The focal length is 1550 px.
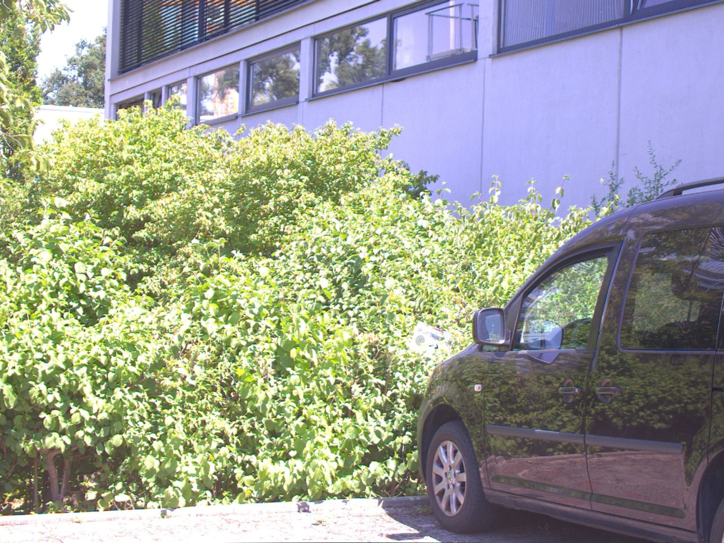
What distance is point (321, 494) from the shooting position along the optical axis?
9.15m

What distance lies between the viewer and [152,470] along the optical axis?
8.95m

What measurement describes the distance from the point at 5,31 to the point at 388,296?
368 centimetres

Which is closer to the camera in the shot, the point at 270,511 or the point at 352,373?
the point at 270,511

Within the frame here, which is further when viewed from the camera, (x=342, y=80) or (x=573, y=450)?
(x=342, y=80)

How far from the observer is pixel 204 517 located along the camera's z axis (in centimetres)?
873

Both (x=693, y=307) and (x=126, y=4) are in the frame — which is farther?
(x=126, y=4)

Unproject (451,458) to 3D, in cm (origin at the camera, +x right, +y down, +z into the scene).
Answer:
(50, 103, 861)

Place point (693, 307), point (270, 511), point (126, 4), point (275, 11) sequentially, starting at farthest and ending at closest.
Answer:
point (126, 4)
point (275, 11)
point (270, 511)
point (693, 307)

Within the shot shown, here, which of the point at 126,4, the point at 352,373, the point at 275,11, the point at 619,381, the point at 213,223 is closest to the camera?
the point at 619,381

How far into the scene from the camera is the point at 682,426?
6.62 m

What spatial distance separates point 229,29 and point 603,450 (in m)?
21.7

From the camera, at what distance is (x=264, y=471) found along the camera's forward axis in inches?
368

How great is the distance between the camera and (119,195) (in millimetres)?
22239

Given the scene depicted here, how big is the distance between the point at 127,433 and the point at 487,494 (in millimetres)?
2042

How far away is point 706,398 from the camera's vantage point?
6546 mm

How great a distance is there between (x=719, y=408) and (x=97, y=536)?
3545mm

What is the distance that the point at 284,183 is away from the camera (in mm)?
16467

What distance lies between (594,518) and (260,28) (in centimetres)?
1949

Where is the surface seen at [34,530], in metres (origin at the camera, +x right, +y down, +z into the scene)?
(-1.76, 1.38, 8.34)

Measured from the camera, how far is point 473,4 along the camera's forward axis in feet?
69.2

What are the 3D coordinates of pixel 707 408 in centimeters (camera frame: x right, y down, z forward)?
(143, 56, 645)

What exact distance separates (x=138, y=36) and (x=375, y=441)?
25.9 m
